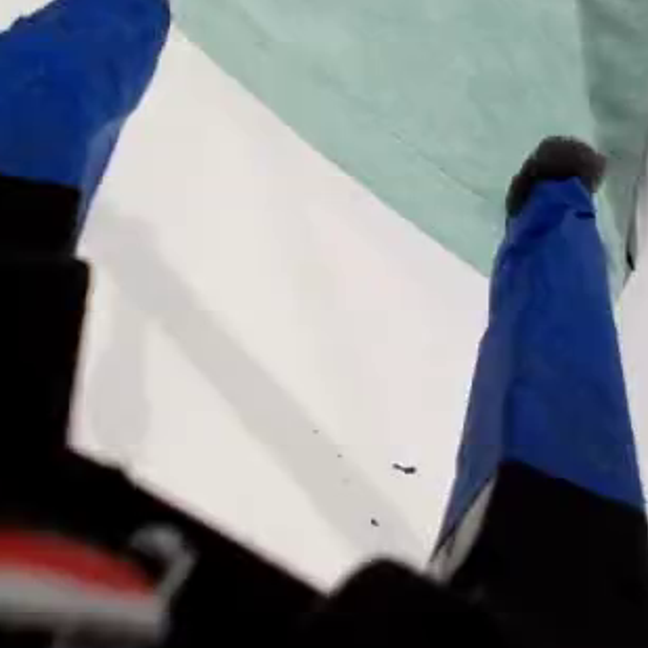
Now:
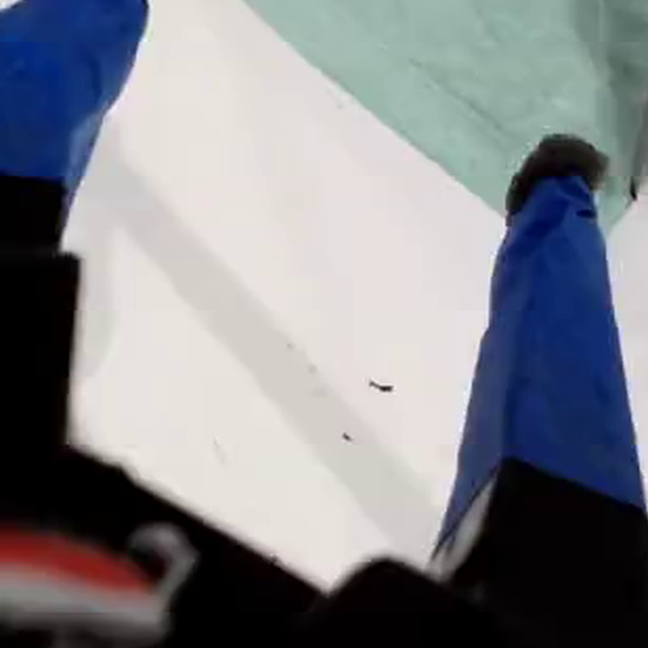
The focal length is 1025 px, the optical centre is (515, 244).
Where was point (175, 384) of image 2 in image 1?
[206, 478]
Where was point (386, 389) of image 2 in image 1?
[410, 470]
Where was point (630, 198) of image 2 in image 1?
[627, 269]
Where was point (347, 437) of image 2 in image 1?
[374, 522]
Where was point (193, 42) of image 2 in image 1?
[222, 145]
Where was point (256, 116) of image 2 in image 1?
[281, 210]
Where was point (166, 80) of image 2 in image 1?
[197, 182]
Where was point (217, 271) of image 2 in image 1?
[246, 362]
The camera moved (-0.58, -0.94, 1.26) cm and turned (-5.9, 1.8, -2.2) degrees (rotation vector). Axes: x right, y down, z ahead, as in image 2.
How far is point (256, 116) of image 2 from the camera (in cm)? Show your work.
In image 1: (281, 210)
Lens distortion: small
Without the rotation = (281, 210) rotated by (5.9, -1.8, 2.2) degrees = (248, 93)
Shift in y = 93 - 116 = -23 px
Pixels from centre = 93 - 244 = -151 px
Depth = (focal length · move down - pixels from centre · move ahead) / shift = (1025 · (-0.94) - (-151) · 1.26) / (-23) = (-963.5 - (-190.26)) / (-23) = -773.24 / (-23) = 33.6 cm
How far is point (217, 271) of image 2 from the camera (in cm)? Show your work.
In image 1: (246, 362)
Lens distortion: small
Without the rotation = (246, 362) rotated by (5.9, -1.8, 2.2) degrees = (211, 245)
Shift in y = 245 - 271 = -26 px
Pixels from centre = 245 - 244 = 1 px
Depth = (focal length · move down - pixels from centre · move ahead) / shift = (1025 · (-0.94) - 1 · 1.26) / (-26) = (-963.5 - 1.26) / (-26) = -964.76 / (-26) = 37.1 cm
